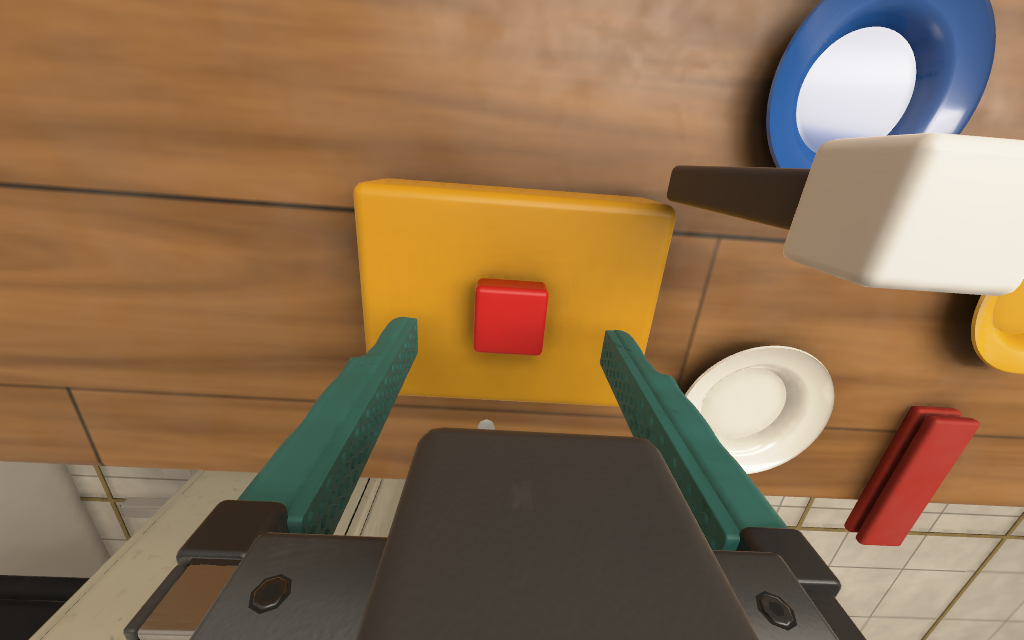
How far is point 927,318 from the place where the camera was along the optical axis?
265 mm

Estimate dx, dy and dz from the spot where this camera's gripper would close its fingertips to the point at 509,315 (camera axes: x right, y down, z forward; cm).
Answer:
(-0.1, -1.1, 1.9)

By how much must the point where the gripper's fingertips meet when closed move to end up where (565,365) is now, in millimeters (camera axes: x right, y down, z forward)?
(31, 17, 50)

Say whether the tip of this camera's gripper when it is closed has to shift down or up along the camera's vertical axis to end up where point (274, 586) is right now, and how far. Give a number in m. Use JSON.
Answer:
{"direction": "down", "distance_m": 0.026}

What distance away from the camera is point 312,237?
238mm

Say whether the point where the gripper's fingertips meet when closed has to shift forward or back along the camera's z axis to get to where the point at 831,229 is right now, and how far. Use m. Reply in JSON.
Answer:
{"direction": "back", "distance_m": 0.086}

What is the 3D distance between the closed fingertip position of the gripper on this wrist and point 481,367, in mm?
55

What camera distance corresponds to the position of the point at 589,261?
0.20m

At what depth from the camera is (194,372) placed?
27.4 cm

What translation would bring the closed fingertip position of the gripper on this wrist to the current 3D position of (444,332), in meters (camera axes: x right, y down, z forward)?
(-0.036, -0.002, 0.041)

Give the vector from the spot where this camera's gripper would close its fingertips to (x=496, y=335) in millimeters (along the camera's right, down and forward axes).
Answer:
(-7, -2, 23)

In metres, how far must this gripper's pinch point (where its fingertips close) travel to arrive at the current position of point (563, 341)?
0.05

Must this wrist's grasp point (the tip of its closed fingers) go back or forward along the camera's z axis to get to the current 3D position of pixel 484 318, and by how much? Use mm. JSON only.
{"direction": "forward", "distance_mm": 19}

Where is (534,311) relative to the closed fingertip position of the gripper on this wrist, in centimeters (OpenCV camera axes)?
(1.1, -1.3, 1.8)

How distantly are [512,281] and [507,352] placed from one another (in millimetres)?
36

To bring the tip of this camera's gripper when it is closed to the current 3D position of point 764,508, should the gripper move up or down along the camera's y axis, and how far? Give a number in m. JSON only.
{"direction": "down", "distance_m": 0.031}

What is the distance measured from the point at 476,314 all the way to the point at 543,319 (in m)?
0.03

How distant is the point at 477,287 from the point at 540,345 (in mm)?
43

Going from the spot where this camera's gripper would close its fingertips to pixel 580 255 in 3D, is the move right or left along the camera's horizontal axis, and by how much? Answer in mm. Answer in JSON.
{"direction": "right", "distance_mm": 35}

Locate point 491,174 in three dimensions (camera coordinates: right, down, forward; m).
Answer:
(-0.012, -0.086, 0.225)
